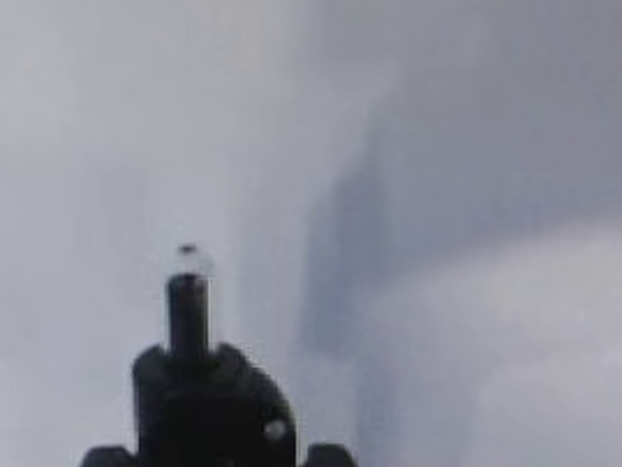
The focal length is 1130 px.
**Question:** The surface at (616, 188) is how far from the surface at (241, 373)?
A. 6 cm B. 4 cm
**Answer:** A

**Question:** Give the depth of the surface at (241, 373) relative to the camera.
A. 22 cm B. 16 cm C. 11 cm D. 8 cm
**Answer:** C

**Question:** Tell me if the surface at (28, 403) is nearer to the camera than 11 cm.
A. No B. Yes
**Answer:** A

